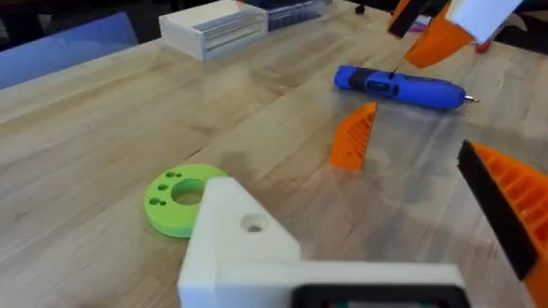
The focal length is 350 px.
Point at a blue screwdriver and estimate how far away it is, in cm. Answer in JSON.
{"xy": [430, 92], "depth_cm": 53.2}
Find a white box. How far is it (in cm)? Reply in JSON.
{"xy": [220, 26], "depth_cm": 64.5}
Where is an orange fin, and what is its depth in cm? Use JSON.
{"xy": [351, 140], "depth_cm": 40.5}
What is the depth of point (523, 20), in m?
1.370
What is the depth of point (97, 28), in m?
1.441
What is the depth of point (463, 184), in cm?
42.2
